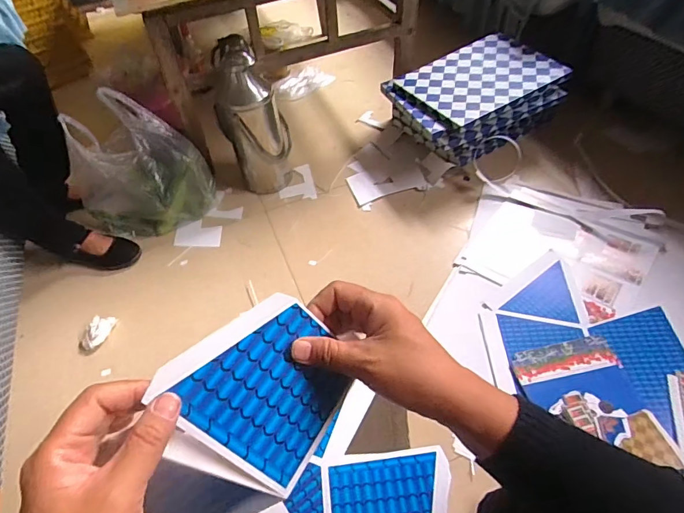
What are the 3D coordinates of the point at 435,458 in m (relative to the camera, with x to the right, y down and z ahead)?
(0.103, 0.224, 0.472)

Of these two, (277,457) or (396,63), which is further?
(396,63)

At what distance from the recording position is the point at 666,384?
0.818 m

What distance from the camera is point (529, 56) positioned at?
4.233 feet

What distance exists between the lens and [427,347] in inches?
11.82

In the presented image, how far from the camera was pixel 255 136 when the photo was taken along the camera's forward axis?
45.39 inches

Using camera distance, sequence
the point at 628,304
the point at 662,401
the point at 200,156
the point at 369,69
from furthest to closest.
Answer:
the point at 369,69, the point at 200,156, the point at 628,304, the point at 662,401

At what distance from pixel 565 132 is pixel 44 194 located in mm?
1608

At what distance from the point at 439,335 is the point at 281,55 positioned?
0.862 m

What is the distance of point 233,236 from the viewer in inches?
47.75

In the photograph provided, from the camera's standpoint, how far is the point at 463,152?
124.3 cm

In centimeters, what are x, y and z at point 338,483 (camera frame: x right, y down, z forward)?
(-0.3, 24.7, 46.5)

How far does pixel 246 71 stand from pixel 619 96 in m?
1.191

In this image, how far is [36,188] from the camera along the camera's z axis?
1199 mm

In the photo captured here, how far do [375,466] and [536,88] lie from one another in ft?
3.626

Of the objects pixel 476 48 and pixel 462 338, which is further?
pixel 476 48

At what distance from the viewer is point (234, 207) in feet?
4.190

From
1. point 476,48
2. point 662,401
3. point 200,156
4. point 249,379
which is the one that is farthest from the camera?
point 476,48

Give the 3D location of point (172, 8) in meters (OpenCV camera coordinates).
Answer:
(-0.400, -0.584, 1.005)

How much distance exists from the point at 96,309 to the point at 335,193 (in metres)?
0.706

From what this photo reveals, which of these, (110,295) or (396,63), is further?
(396,63)

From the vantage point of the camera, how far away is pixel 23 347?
1.010 metres

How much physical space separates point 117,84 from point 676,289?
1.700m
